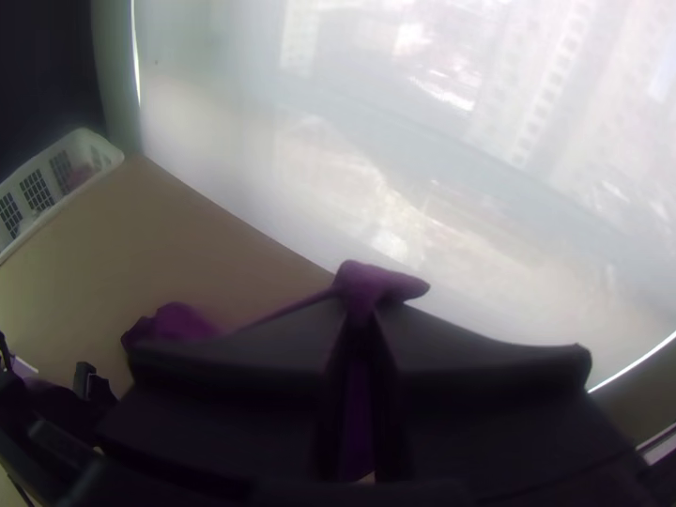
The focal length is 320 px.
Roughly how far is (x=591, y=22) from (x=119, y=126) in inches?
70.60

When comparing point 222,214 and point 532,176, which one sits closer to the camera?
point 532,176

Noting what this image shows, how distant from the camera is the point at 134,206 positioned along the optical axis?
0.636 meters

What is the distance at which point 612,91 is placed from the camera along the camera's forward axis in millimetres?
314

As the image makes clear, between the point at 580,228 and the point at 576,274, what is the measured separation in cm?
12.0

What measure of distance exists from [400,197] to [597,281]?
484 mm

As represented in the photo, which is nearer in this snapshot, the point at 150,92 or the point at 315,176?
the point at 315,176

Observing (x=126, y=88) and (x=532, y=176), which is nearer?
(x=532, y=176)

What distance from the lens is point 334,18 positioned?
48.5 centimetres

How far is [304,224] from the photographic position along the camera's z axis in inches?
35.44

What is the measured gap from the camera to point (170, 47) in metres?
0.742

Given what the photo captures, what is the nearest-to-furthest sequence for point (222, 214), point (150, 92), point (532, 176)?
point (532, 176) → point (222, 214) → point (150, 92)

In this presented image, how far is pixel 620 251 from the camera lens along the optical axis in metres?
0.459

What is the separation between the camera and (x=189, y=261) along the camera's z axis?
576 mm

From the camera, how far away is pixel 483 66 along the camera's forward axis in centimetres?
41.7

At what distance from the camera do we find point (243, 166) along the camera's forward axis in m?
0.888

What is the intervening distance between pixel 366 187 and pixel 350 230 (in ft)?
0.482

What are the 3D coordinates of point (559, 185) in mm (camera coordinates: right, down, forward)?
(394, -112, 469)

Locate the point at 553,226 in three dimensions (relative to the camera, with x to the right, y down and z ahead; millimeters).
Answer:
(414, -41, 521)

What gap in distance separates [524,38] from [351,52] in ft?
1.036

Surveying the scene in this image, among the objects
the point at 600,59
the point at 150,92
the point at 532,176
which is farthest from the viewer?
the point at 150,92

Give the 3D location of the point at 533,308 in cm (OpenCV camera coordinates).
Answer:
(46.1, 14.5, 66.3)

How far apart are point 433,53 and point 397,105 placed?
0.124 m
